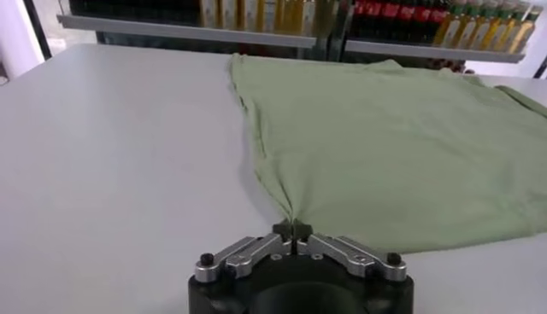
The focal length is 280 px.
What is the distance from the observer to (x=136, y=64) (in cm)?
48.2

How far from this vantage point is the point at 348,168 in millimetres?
302

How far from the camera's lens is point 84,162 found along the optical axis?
274 mm

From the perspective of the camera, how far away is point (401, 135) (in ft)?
1.229

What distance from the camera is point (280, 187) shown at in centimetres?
27.1

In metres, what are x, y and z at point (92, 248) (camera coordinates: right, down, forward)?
(-0.131, 0.063, 0.202)

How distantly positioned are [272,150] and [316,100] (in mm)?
160

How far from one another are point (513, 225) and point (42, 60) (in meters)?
2.099

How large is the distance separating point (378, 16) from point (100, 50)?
39.28 inches

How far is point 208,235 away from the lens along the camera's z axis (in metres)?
0.224

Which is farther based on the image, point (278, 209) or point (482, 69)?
point (482, 69)

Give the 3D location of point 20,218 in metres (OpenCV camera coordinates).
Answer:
(-0.196, 0.044, 0.216)

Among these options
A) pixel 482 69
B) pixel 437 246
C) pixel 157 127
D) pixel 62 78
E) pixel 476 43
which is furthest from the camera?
pixel 482 69

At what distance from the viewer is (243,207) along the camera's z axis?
252mm

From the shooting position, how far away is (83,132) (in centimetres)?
31.2

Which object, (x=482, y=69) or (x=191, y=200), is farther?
(x=482, y=69)

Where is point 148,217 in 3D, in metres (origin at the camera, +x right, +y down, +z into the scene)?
(-0.103, 0.046, 0.231)

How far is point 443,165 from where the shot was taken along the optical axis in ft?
1.085

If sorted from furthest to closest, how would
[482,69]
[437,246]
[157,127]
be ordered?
1. [482,69]
2. [157,127]
3. [437,246]

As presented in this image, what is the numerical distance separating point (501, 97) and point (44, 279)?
0.719 m

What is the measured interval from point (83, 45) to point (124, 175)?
1.328 feet

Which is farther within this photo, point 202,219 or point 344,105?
point 344,105

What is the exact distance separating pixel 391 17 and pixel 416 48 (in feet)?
0.559
